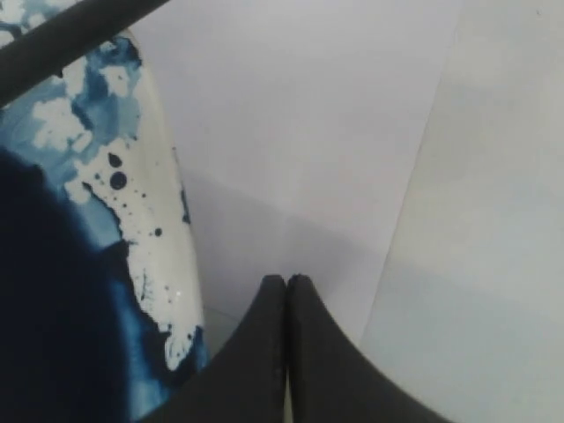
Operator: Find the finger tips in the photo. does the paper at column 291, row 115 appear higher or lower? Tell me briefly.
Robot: In the photo, the paper at column 291, row 115 appears higher than the finger tips.
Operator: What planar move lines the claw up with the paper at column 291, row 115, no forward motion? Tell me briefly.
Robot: Move the gripper 0.2 cm right and 4.3 cm up.
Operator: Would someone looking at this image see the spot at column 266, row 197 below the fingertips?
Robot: No.
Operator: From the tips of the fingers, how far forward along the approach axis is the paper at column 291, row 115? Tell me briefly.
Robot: Approx. 5.2 cm.
